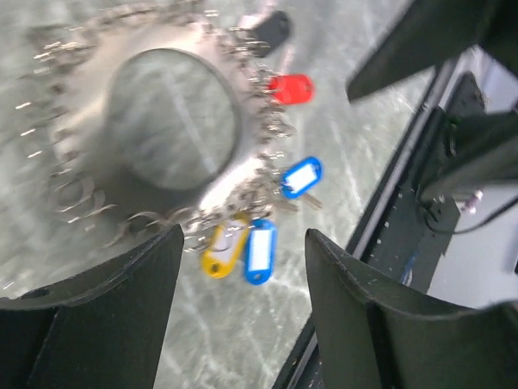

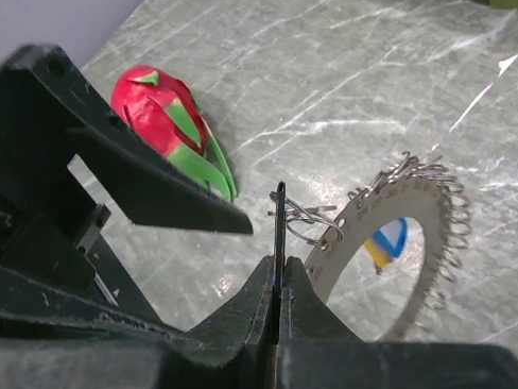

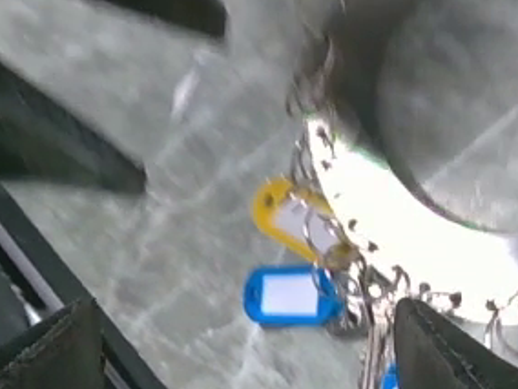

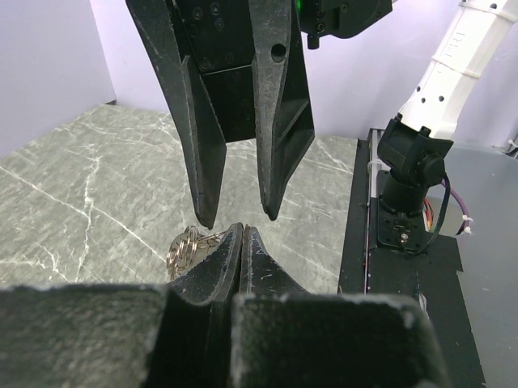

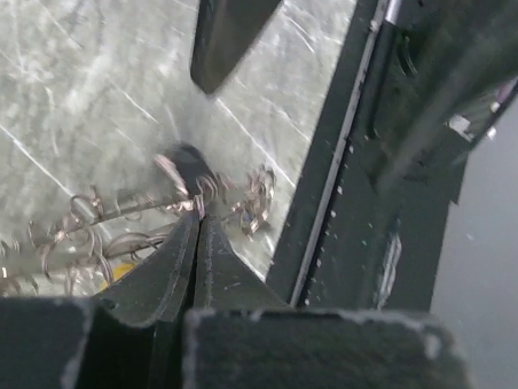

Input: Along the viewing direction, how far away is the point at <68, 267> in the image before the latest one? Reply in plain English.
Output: 42.9 cm, roughly.
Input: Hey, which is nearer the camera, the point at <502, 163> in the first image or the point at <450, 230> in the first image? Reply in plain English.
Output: Should be the point at <502, 163> in the first image.
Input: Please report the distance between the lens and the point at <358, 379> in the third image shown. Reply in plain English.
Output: Looks like 25.6 cm.
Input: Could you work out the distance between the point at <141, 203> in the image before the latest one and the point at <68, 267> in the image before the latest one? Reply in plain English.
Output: Close to 15.1 cm.
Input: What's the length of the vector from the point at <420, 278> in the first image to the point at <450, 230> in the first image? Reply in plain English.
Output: My estimate is 8.5 cm.
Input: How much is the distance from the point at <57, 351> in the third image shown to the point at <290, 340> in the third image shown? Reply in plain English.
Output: My estimate is 16.7 cm.
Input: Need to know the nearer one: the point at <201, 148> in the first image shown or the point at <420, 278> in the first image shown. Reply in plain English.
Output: the point at <201, 148> in the first image shown
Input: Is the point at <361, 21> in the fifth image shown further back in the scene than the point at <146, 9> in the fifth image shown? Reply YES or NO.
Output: YES.
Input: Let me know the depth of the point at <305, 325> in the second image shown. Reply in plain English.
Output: It's about 8.4 cm away.
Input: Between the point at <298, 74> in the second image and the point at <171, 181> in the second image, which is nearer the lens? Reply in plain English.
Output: Looks like the point at <171, 181> in the second image.
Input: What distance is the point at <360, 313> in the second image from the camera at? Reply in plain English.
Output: Approximately 35.5 cm.
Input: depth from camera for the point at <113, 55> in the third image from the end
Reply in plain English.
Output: Approximately 34.4 cm.
